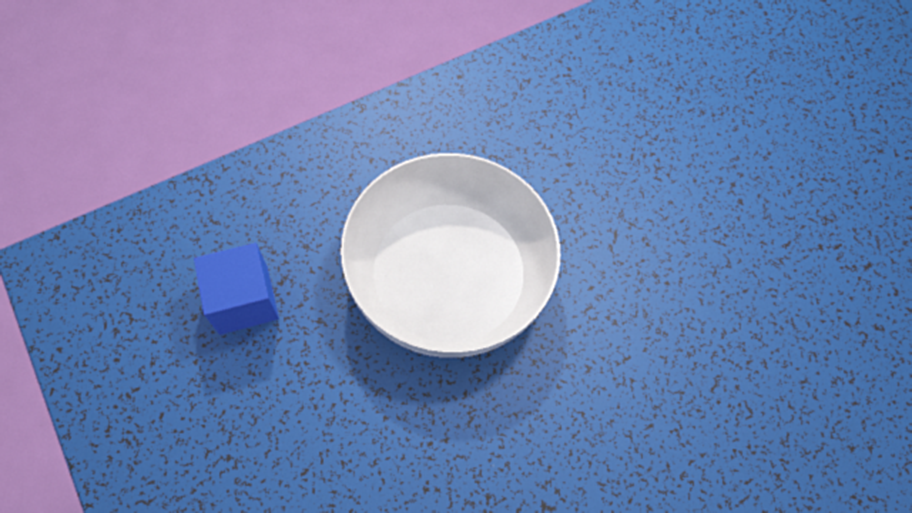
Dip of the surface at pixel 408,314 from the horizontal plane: 0 degrees
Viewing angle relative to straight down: 24 degrees
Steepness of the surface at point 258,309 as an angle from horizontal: 90 degrees
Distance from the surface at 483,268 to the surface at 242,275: 16.6 cm
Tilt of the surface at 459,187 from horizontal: 54 degrees
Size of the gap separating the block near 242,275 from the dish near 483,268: 5.0 cm
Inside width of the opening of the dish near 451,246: 14.3 cm
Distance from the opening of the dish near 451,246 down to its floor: 4.1 cm
